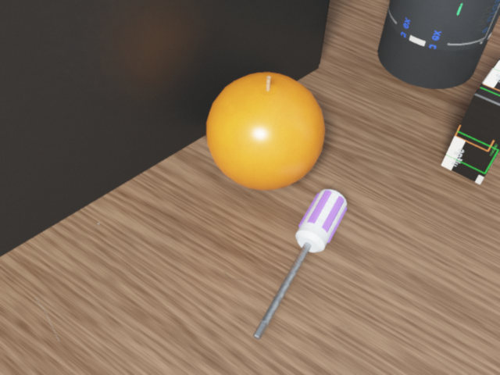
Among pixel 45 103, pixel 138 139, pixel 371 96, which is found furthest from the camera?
pixel 371 96

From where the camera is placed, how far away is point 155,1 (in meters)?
0.301

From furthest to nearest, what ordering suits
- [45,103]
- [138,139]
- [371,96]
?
[371,96] → [138,139] → [45,103]

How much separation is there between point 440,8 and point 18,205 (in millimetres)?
329

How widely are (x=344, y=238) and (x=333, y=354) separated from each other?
81 millimetres

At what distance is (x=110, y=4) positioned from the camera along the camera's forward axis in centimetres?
28.2

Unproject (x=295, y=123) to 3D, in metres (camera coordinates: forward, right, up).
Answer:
(0.328, 0.028, 0.040)

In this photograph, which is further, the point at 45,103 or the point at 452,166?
the point at 452,166

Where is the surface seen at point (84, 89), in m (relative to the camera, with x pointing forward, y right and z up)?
(0.305, -0.096, 0.057)

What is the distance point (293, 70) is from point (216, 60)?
96 millimetres

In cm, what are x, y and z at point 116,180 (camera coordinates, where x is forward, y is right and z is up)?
(37.2, -9.5, 0.5)

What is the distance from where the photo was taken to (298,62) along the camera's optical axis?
0.439 m

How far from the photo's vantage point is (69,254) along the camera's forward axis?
343mm

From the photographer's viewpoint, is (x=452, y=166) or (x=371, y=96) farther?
(x=371, y=96)

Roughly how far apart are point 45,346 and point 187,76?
0.626 feet

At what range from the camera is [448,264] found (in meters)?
0.344

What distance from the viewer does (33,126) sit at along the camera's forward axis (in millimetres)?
296

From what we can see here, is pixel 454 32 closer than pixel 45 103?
No

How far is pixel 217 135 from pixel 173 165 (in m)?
0.067

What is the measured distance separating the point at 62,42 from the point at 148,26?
5.4 cm

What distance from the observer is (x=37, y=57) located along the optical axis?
271 mm

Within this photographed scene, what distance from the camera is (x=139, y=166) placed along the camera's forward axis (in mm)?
381

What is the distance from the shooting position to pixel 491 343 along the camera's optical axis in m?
0.311
